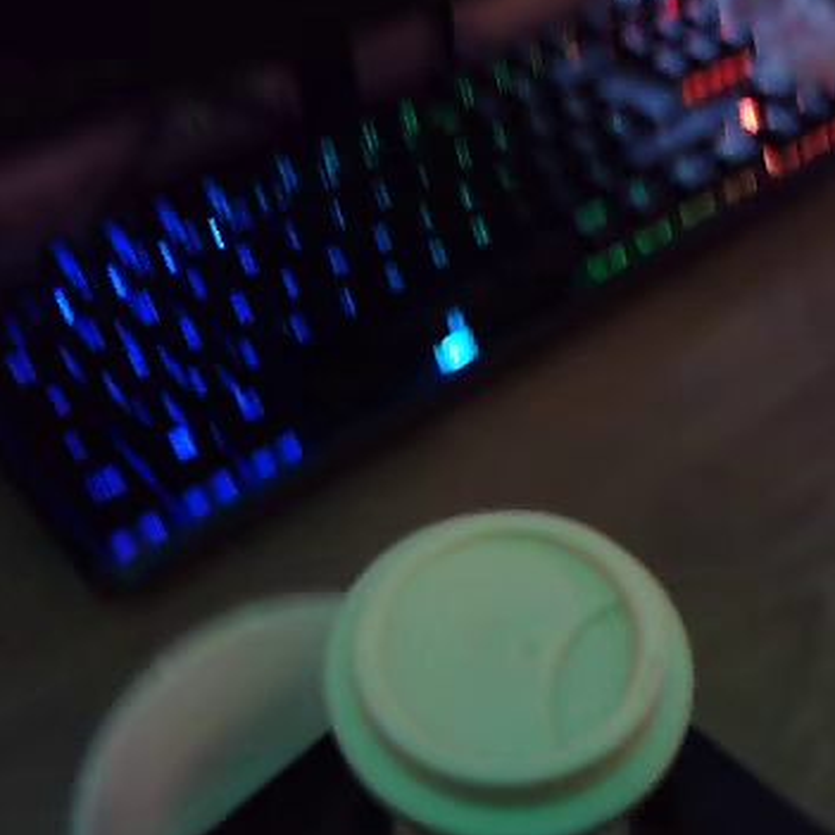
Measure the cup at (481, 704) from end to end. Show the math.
True span ≈ 3.1 cm
Endpoints: (380, 802), (634, 558)
Span in pixels = √((634 - 380)² + (802 - 558)²) = 352 px
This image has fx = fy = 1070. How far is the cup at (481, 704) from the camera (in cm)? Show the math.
Distance = focal length · true span / span in pixels = 1070 · 3.1 / 352 = 9.4 cm
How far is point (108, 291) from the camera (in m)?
0.358
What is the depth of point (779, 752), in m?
0.278
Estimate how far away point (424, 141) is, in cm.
41.0
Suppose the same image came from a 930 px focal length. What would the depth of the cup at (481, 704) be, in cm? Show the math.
Distance = focal length · true span / span in pixels = 930 · 3.1 / 352 = 8.2 cm
